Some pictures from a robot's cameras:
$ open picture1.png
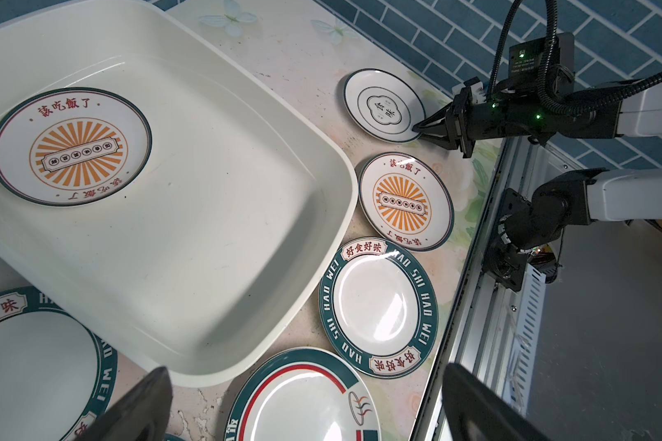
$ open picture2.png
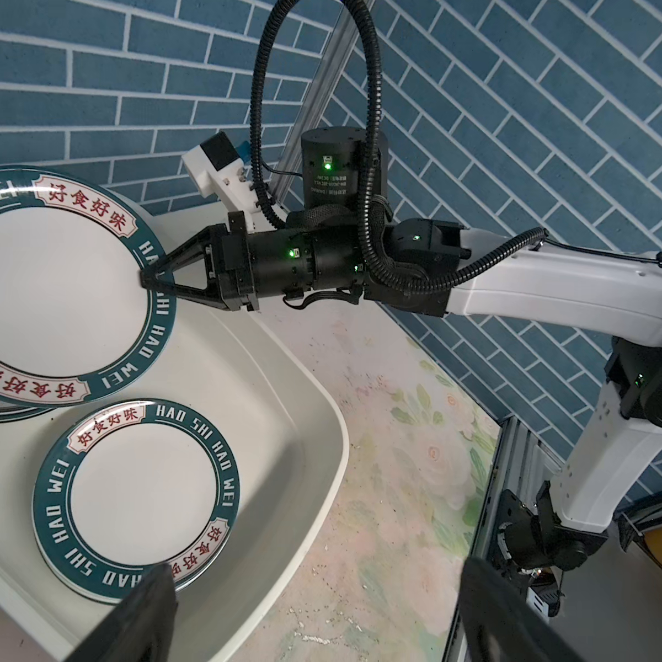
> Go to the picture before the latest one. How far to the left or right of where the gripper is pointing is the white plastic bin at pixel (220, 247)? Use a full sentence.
The left-right offset of the white plastic bin at pixel (220, 247) with respect to the end effector is 0.110 m to the left.
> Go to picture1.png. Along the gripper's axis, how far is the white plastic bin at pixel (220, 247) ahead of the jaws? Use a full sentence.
Along the tool axis, the white plastic bin at pixel (220, 247) sits beyond the tool tip by 0.257 m.
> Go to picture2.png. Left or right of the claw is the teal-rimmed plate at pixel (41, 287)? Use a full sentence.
The teal-rimmed plate at pixel (41, 287) lies to the gripper's left.
